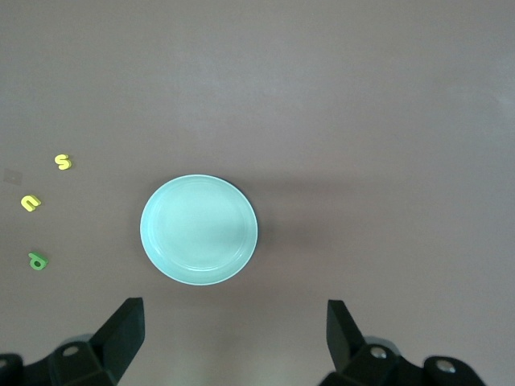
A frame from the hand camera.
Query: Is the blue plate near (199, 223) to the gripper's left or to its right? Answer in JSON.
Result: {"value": "left"}
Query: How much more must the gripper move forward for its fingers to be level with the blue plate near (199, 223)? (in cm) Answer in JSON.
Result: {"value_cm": 38.3}
